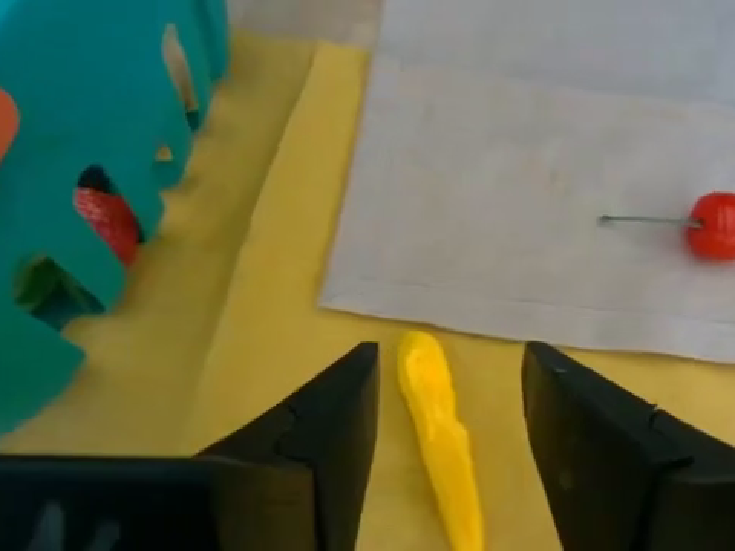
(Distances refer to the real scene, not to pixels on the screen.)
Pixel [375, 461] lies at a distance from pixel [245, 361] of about 5.2 centimeters.
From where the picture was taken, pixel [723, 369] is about 15.8 centimeters away.
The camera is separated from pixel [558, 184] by 19.1 centimeters.
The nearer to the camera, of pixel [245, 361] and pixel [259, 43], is pixel [245, 361].
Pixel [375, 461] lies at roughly 14.8 centimeters from the camera.
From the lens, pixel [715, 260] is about 17.6 centimeters away.
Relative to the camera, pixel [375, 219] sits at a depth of 18.5 centimeters.
